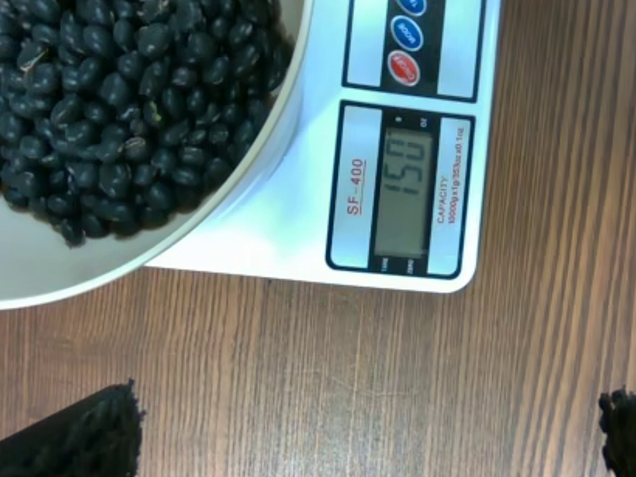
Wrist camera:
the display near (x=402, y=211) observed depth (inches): 8.0
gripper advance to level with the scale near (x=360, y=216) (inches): 4.5
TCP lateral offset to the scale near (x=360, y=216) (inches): 0.4 left
